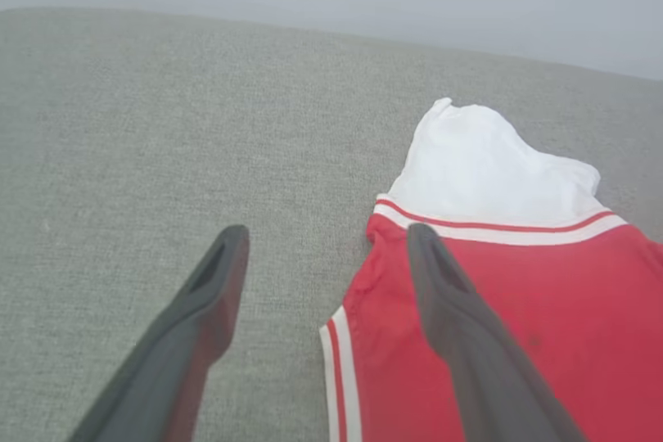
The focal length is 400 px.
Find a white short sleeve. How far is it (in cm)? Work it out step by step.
Location: (485, 171)
Edge pixels: (412, 142), (576, 221)
Size in pixels = √((576 − 412)² + (221 − 142)²) = 182 px
True size ≈ 12.1 cm
Distance from the camera = focal length × true size ÷ size in pixels = 400 × 12.1 ÷ 182 = 26.6 cm
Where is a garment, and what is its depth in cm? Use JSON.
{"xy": [640, 353], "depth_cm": 21.5}
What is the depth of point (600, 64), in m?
0.603
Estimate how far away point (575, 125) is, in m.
0.341
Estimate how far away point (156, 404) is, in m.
0.060
